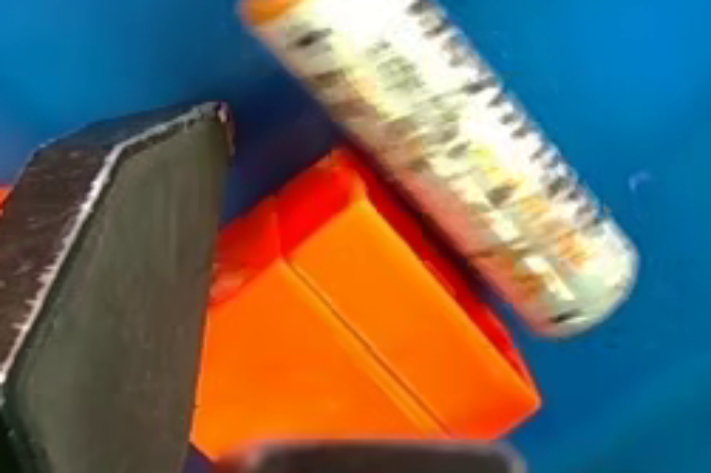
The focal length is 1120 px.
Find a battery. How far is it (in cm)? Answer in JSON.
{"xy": [338, 9], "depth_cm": 9.9}
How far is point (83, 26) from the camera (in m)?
0.108
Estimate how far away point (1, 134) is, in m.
0.109
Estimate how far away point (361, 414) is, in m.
0.114
